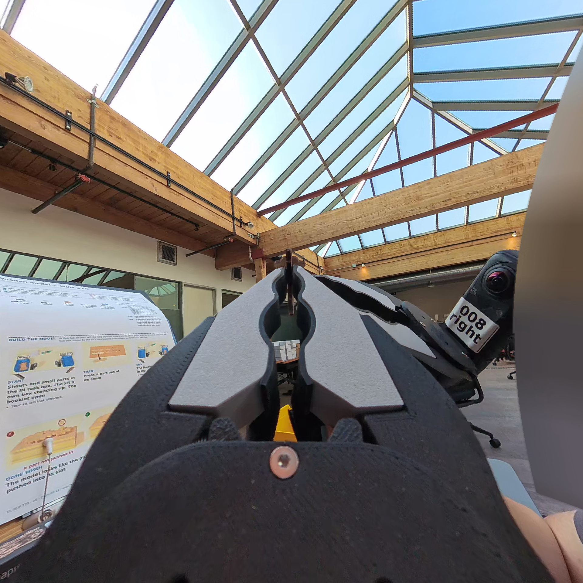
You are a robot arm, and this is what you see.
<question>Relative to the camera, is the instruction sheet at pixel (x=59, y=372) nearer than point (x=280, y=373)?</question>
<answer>yep</answer>
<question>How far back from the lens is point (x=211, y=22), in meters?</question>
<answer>2.974 m</answer>
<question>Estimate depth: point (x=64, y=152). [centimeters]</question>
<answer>253.8 cm</answer>
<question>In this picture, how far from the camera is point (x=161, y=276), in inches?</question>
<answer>185.3 in</answer>
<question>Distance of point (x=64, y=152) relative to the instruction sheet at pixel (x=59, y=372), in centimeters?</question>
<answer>331.2 cm</answer>
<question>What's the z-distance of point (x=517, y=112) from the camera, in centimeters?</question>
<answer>488.7 cm</answer>
